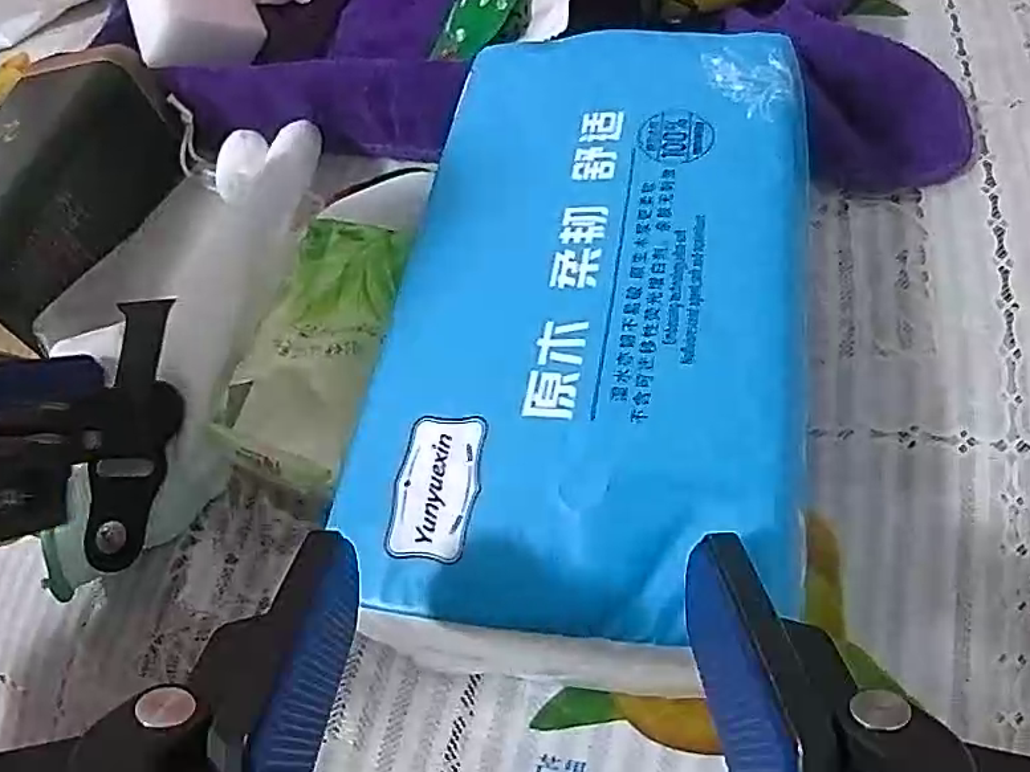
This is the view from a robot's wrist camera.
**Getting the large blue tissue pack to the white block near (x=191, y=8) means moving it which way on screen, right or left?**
left

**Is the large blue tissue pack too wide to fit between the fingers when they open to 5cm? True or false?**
true

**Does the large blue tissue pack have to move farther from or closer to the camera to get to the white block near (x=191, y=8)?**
farther

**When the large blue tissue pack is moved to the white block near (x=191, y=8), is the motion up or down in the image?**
up

